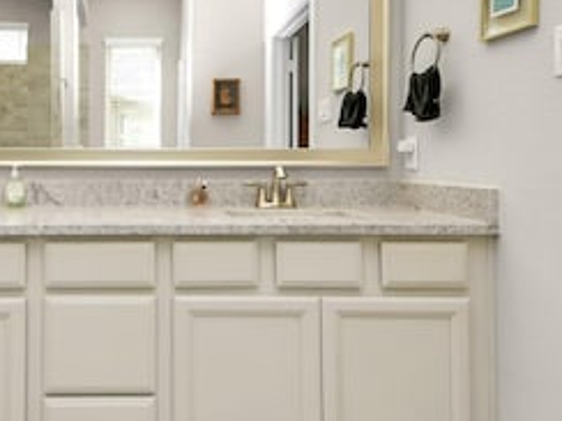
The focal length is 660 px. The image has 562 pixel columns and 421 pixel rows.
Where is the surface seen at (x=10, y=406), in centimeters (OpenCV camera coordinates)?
(-76, 55, 178)

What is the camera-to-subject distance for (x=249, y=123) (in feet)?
8.09

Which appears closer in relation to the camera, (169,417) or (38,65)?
(169,417)

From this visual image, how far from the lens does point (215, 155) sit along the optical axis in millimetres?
2438

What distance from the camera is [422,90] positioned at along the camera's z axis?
225cm

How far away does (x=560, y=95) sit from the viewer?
174cm

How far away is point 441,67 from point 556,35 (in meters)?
0.59

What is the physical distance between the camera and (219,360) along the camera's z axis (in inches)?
75.6

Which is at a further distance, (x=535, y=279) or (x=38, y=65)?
(x=38, y=65)

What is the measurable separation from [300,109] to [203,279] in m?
0.88

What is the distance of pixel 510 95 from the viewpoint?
6.31ft

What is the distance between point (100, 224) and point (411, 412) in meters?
1.02

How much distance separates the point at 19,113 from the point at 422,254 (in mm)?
1441

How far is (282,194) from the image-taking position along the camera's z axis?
242cm

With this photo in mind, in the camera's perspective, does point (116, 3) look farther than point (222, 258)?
Yes

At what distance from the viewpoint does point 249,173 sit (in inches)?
97.4

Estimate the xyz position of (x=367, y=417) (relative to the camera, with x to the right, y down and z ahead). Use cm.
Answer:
(22, 57, 201)

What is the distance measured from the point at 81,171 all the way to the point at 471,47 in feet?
4.46

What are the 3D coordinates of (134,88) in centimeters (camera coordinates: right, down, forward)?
(-55, -45, 236)

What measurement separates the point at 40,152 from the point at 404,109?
1309mm

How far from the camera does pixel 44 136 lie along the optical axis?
2295 millimetres
